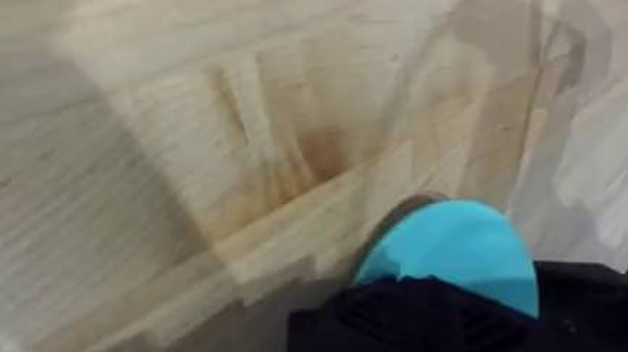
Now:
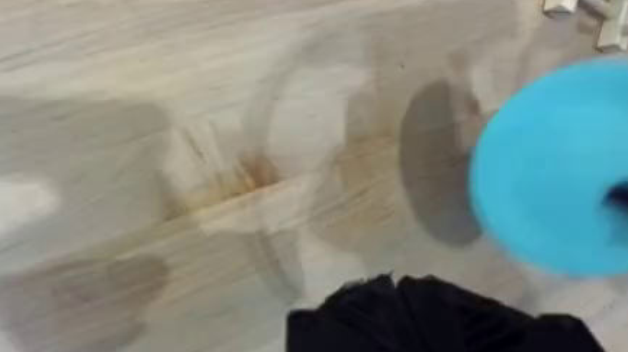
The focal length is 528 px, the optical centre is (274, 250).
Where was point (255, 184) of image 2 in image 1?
[315, 179]
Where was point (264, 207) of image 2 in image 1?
[321, 218]
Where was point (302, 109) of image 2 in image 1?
[385, 43]
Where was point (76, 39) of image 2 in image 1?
out of view
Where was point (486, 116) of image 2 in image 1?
[541, 70]
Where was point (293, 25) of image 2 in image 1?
out of view
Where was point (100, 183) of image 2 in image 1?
[43, 199]
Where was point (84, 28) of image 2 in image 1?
out of view
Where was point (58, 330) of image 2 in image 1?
out of view
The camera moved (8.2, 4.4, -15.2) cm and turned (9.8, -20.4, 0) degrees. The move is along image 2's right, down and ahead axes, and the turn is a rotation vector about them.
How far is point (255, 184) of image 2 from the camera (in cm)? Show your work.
Match in image 1: (315, 179)
Lens distortion: small
With the camera's turn undone = (315, 179) rotated by (-9.8, 20.4, 0) degrees = (518, 268)
Shift in x = 518 - 255 = 263 px
Pixels from centre = 518 - 274 = 244 px
Depth = (focal length * move right - pixels from centre * move ahead) / shift = (528 * 8.2 - 244 * (-15.2)) / 263 = (4329.6 - (-3708.8)) / 263 = 8038.4 / 263 = 30.6 cm
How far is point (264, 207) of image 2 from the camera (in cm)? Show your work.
Match in image 1: (321, 218)
Lens distortion: small
With the camera's turn undone = (321, 218) rotated by (-9.8, 20.4, 0) degrees = (527, 311)
Shift in x = 527 - 264 = 263 px
Pixels from centre = 527 - 274 = 253 px
Depth = (focal length * move right - pixels from centre * move ahead) / shift = (528 * 8.2 - 253 * (-15.2)) / 263 = (4329.6 - (-3845.6)) / 263 = 8175.2 / 263 = 31.1 cm
